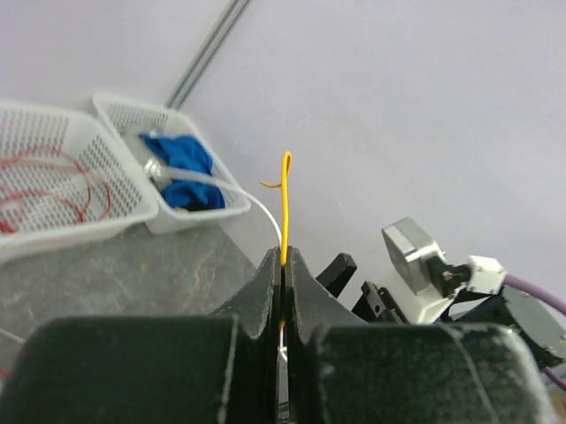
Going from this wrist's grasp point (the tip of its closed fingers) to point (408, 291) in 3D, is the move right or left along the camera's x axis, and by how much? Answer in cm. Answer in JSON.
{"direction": "right", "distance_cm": 8.6}

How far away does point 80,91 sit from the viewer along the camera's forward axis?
687 mm

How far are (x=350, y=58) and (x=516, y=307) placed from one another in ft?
2.031

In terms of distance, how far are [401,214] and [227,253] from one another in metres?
0.407

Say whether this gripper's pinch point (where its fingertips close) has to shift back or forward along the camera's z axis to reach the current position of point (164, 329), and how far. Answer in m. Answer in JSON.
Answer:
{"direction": "back", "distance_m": 0.116}

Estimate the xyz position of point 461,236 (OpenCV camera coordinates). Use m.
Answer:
(0.353, 0.047, 0.703)

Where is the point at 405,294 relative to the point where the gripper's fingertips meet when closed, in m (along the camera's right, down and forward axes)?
(0.085, 0.039, 0.095)

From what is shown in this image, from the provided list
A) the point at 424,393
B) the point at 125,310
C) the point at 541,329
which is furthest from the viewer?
the point at 125,310

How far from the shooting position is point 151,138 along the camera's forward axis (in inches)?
29.66

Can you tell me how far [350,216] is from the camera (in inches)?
30.97

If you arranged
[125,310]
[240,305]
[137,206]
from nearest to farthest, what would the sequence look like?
[240,305] → [125,310] → [137,206]

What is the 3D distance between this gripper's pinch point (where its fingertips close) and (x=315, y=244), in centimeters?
68.9

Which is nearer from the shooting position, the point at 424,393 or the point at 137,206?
the point at 424,393

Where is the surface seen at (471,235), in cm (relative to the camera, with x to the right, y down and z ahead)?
(37.1, 4.5, 69.4)

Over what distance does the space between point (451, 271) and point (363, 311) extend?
89mm

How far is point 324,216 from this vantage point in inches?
31.96

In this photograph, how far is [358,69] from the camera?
0.721 meters

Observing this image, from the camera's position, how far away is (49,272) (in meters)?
0.513

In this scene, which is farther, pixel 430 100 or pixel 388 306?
pixel 430 100

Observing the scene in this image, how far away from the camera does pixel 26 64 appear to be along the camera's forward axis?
57.0cm

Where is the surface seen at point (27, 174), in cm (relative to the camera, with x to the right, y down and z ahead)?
(-44.9, -6.7, 59.1)

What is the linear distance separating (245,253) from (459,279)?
695 mm

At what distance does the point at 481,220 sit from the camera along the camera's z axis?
682 millimetres

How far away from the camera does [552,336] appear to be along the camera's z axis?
242 millimetres

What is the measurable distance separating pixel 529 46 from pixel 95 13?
2.471 ft

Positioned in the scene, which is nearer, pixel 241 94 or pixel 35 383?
pixel 35 383

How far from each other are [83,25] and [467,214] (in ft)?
2.581
